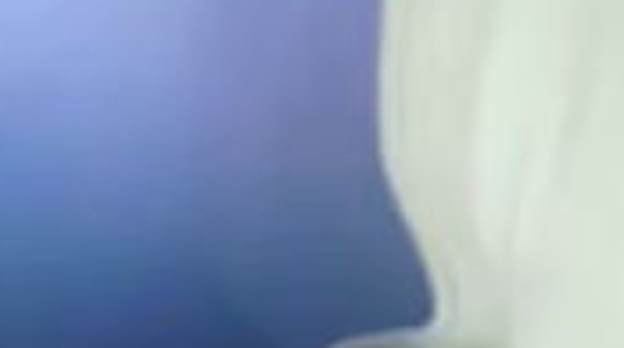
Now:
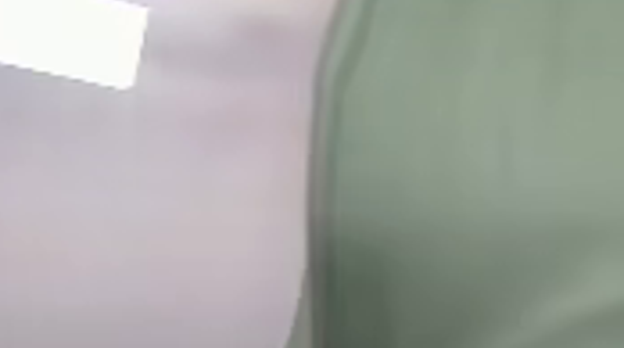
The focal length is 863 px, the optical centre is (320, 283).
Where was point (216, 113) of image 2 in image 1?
out of view
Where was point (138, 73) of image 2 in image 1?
out of view
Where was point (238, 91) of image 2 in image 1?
out of view
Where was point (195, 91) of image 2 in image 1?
out of view
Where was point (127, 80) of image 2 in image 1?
out of view
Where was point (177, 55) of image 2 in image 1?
out of view
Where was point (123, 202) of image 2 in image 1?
out of view
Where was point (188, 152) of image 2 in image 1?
out of view
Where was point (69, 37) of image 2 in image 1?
out of view
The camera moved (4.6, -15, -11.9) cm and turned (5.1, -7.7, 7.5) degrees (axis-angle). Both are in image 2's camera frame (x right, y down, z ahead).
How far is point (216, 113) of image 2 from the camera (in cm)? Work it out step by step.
Same point in image 1: out of view, so can't triangulate
Depth ≈ 17.8 cm
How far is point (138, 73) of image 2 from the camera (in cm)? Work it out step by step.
Same point in image 1: out of view, so can't triangulate
Depth ≈ 16.6 cm
